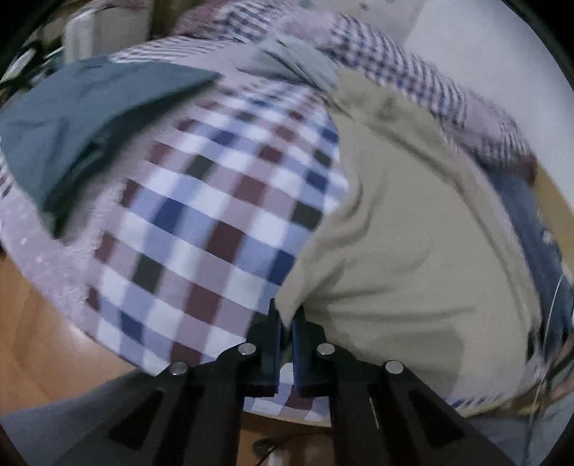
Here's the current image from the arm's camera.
Which of these is closer to the viewer: the spot at x=357, y=276 or the crumpled grey garment near x=298, y=65?
the spot at x=357, y=276
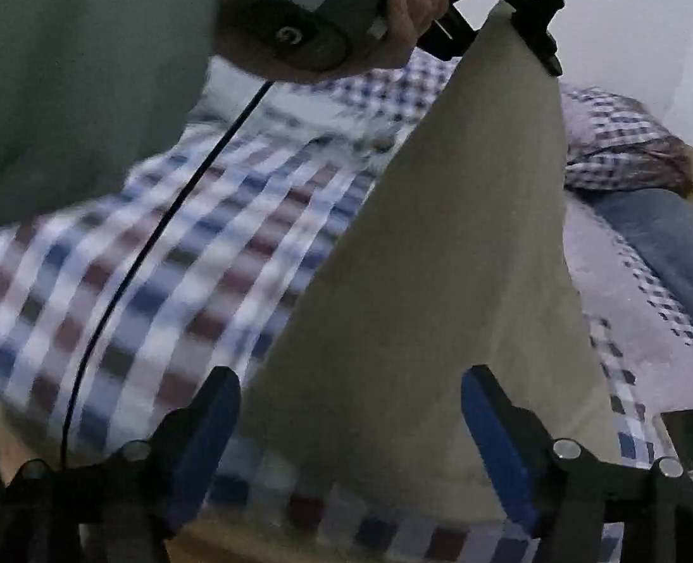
Which of these is closer to the viewer: the spot at x=269, y=98 or the spot at x=666, y=157?
the spot at x=269, y=98
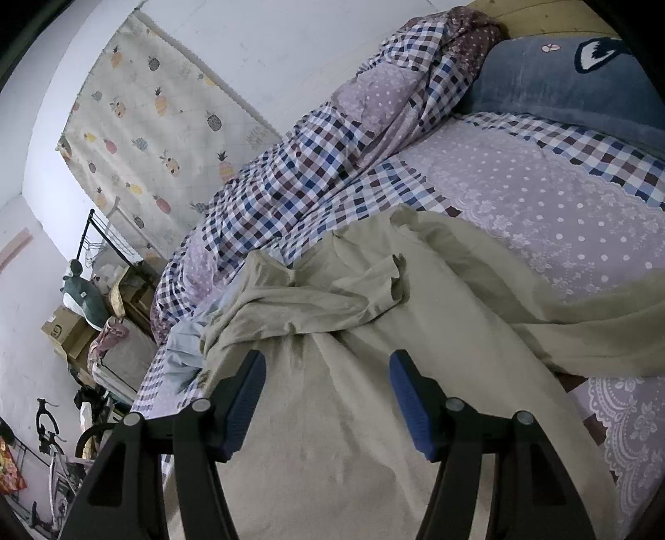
Which of these is closer to the viewer: the spot at x=242, y=101 or the rumpled checked quilt near x=315, y=166?
the rumpled checked quilt near x=315, y=166
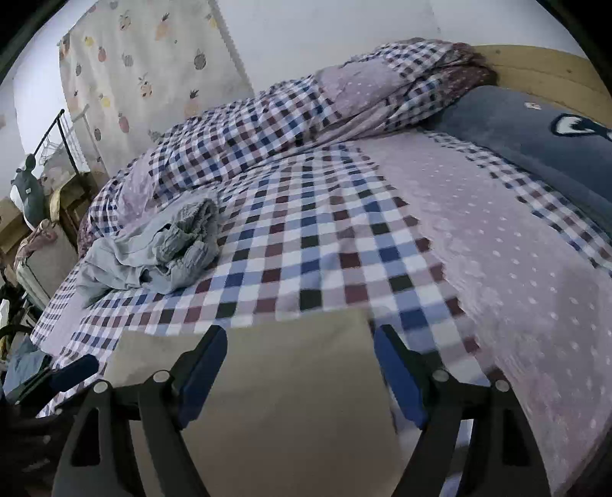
Which of these is closer to the viewer: the spot at x=282, y=343 or the spot at x=421, y=148?
the spot at x=282, y=343
